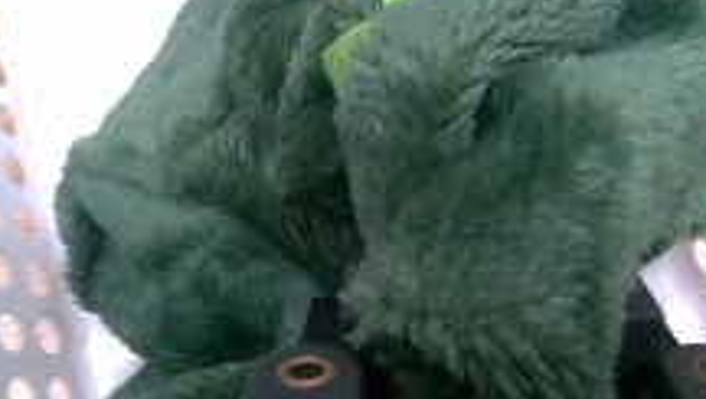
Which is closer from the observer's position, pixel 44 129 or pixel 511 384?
pixel 511 384

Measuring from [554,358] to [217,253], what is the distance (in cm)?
6.5

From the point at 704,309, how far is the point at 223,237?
122 mm

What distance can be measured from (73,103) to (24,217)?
0.038m

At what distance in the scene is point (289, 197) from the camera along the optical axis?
10.2 centimetres

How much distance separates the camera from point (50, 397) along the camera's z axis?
0.164 m

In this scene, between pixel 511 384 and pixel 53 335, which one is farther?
pixel 53 335

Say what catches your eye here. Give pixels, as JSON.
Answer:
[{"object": "fuzzy green plush toy", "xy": [491, 184]}]

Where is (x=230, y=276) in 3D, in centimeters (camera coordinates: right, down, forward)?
(-1.9, 1.2, 11.3)

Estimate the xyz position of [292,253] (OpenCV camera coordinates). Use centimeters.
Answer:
(-0.9, 0.8, 10.8)

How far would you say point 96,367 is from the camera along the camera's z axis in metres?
0.180

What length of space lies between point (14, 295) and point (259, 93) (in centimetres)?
9.1

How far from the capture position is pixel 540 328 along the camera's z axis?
0.211 ft

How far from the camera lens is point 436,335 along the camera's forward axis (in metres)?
0.067

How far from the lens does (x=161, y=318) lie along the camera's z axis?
123 millimetres

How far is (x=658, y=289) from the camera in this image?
176mm

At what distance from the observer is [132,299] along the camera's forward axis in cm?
12.8
